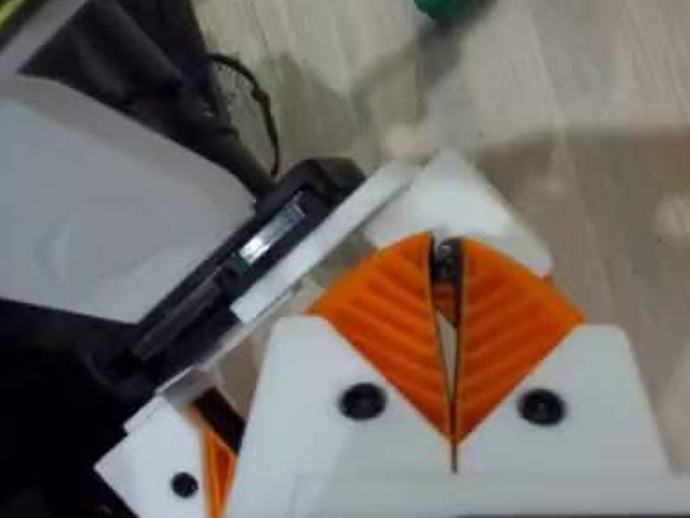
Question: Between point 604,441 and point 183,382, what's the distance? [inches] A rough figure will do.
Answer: 7

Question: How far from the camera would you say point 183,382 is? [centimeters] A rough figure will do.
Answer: 26

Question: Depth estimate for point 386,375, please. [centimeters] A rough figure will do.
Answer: 15

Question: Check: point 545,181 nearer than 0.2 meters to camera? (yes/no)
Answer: no

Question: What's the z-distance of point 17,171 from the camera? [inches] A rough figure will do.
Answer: 6

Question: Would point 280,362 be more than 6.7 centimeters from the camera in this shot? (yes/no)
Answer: yes

